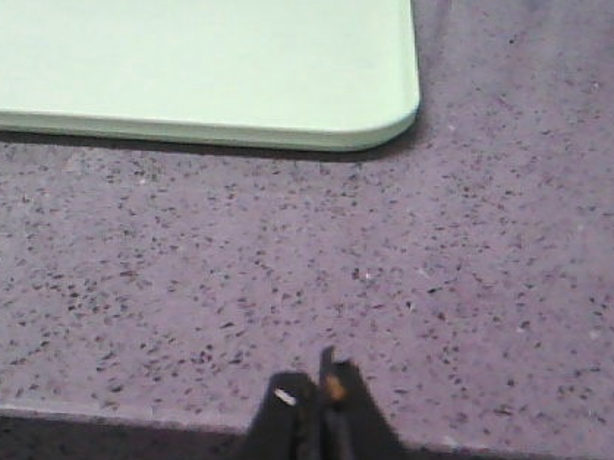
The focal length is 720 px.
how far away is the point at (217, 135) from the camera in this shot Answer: 27.6 centimetres
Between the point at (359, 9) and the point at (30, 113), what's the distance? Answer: 21.1 centimetres
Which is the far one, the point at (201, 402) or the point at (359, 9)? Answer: the point at (359, 9)
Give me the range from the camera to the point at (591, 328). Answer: 20.5 centimetres
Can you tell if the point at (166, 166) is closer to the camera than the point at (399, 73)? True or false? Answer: true
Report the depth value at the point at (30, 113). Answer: 27.9 centimetres
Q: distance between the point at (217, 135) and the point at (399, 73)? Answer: 10.6 centimetres
